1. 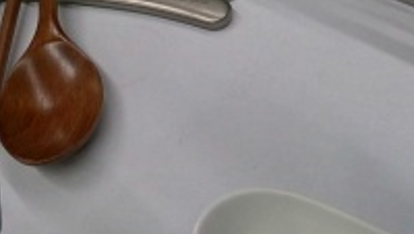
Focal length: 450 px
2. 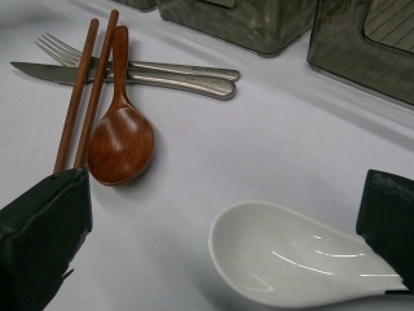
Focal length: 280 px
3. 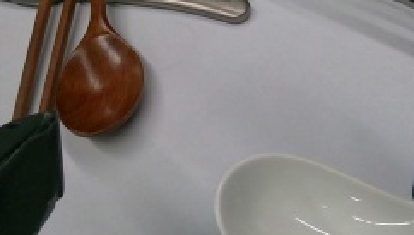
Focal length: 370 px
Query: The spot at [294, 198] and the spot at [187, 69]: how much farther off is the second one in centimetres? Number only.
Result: 5.7
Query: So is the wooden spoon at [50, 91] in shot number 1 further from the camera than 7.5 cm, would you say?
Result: Yes.
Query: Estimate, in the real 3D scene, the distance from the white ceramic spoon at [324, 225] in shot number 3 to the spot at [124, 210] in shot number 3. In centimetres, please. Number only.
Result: 7.3
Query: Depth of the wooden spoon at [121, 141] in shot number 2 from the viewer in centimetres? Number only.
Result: 16.6
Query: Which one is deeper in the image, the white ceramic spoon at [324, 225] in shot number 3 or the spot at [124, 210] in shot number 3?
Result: spot at [124, 210] in shot number 3
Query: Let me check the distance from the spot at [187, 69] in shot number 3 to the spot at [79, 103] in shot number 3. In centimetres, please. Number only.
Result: 5.4
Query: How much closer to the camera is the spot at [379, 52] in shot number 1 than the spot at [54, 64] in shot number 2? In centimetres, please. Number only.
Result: 8.9
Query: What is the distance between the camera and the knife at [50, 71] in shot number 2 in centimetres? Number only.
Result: 25.1
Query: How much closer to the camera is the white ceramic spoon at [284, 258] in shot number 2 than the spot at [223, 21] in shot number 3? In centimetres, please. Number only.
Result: 8.2
